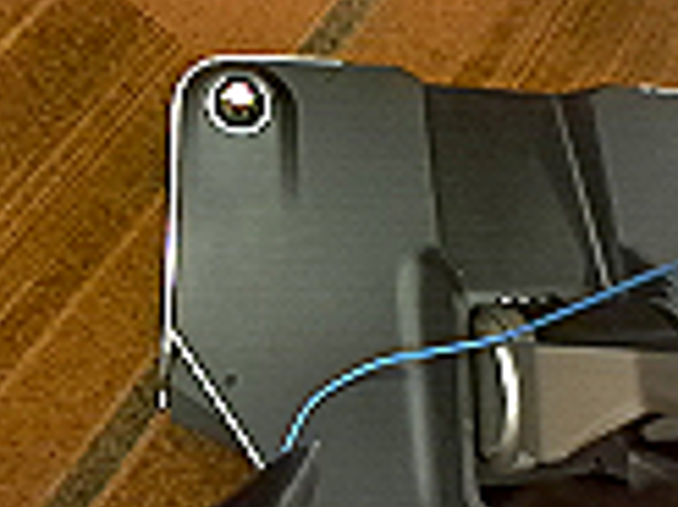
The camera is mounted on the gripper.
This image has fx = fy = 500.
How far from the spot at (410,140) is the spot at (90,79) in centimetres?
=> Roughly 49.3 centimetres in a straight line.
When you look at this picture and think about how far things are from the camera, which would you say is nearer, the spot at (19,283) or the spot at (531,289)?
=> The nearer one is the spot at (531,289).
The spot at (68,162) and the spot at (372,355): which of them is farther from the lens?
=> the spot at (68,162)
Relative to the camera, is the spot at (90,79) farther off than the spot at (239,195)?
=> Yes.
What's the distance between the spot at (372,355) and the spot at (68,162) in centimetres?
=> approx 52.2 centimetres
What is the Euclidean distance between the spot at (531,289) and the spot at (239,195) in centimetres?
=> They're about 29.2 centimetres apart.
